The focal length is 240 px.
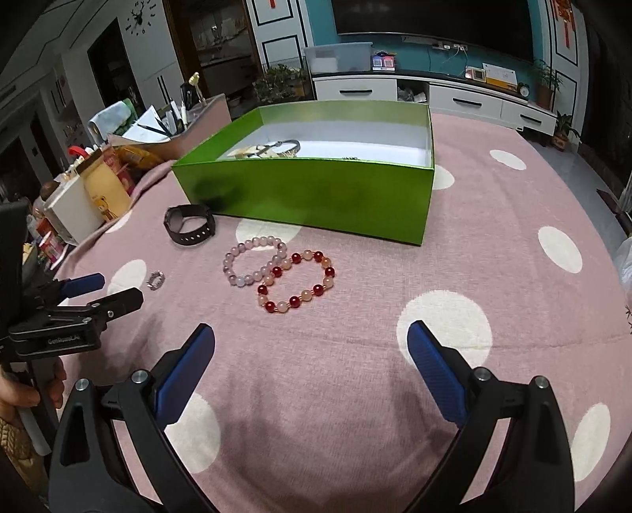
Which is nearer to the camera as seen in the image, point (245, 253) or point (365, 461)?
point (365, 461)

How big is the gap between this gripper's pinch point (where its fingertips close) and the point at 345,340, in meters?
0.04

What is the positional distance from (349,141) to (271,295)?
27.6 cm

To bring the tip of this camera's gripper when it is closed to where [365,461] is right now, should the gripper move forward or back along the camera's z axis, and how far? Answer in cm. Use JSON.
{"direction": "back", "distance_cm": 3.1}

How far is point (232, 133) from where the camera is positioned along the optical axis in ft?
1.04

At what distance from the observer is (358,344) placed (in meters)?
0.15

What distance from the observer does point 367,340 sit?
5.94 inches

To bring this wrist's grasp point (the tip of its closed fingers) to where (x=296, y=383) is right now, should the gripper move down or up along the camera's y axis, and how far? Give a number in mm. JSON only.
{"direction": "down", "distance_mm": 44}

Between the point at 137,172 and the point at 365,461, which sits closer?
the point at 365,461

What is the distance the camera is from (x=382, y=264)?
0.19 metres

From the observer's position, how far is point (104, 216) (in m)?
0.33

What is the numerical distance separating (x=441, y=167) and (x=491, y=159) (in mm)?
113

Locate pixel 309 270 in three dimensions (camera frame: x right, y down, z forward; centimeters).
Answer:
(-0.3, 1.1, 19.8)

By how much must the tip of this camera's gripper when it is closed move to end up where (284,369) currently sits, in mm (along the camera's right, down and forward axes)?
(-20, 37, 17)

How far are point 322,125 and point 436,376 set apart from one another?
36.6 cm

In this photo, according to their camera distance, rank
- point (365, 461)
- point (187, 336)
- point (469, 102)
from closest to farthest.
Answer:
point (365, 461)
point (187, 336)
point (469, 102)

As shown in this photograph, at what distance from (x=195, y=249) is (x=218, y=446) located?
0.20m

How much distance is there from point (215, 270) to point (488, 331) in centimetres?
23.5

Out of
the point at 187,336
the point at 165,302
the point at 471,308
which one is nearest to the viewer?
the point at 471,308

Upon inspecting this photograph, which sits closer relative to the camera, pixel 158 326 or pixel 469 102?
pixel 158 326

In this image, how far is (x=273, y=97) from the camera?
1647mm

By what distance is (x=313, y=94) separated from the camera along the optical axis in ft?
5.36

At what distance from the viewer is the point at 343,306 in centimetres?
17.1

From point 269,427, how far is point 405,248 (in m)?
0.17

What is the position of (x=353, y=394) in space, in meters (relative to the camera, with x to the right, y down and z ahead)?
(0.025, 0.084, 0.128)

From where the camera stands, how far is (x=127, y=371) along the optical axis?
151mm

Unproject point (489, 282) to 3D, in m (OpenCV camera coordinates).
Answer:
(0.143, 0.021, 0.158)
